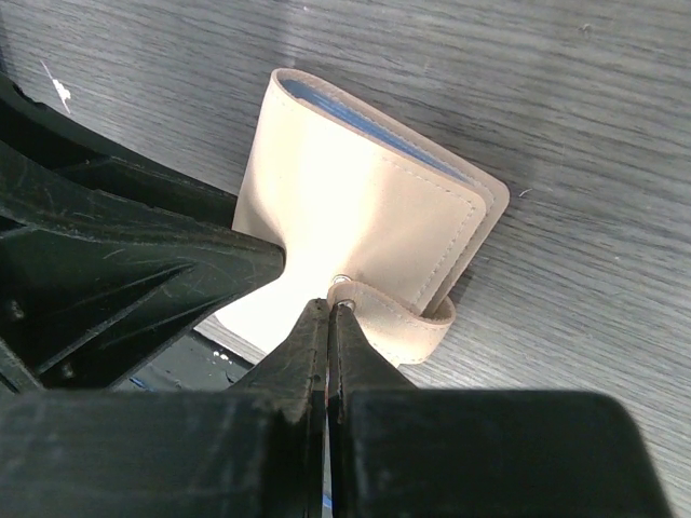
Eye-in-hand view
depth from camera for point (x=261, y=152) Approx. 13.9 cm
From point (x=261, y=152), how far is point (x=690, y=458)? Approx. 15.7 cm
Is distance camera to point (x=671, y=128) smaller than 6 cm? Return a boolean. False
